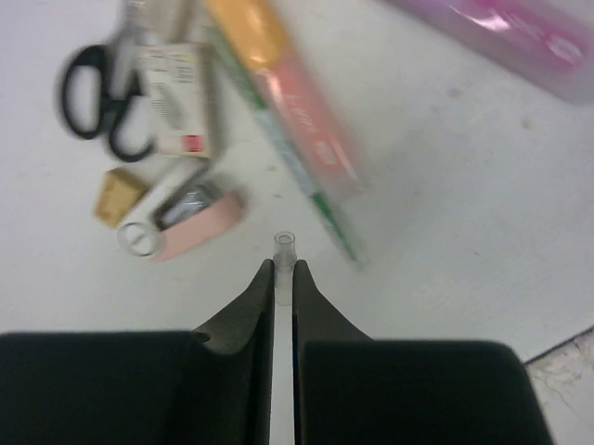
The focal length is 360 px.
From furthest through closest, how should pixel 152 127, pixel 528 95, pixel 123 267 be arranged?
1. pixel 123 267
2. pixel 152 127
3. pixel 528 95

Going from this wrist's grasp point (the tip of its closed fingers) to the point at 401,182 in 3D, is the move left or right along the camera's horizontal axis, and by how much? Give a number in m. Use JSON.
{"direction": "right", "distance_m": 0.058}

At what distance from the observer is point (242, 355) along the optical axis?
0.060m

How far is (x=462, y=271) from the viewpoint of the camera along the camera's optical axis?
196mm

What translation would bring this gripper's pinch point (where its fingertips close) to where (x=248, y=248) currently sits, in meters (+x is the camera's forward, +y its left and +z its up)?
(0.068, 0.024, 0.010)

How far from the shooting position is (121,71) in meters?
0.184

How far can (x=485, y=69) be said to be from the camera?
0.156 metres

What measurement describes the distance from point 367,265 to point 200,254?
0.102 metres

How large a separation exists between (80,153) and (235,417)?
206 mm

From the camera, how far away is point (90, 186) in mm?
220

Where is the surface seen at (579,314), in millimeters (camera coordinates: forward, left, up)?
(193, -149, -48)

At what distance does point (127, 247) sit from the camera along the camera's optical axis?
0.654 feet

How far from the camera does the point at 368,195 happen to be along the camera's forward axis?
189 mm

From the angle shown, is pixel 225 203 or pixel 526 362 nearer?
pixel 225 203

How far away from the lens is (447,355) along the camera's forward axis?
1.32 inches

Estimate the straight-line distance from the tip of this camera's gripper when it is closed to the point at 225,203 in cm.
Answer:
6.2

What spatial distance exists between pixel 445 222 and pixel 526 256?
0.150ft

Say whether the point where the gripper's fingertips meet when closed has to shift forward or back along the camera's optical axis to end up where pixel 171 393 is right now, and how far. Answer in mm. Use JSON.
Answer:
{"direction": "back", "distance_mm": 112}

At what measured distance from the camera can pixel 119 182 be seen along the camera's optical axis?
0.658 feet

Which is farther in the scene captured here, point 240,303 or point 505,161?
point 505,161

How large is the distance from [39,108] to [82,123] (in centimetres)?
2.8

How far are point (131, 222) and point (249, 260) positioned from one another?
69mm

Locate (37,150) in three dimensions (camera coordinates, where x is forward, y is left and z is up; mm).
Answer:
(216, 161, 45)

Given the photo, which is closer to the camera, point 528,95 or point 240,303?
point 240,303

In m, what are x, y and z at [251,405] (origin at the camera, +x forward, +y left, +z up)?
(0.065, 0.009, -0.033)

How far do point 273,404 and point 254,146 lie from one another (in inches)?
4.99

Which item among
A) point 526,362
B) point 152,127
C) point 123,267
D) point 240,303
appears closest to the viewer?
point 240,303
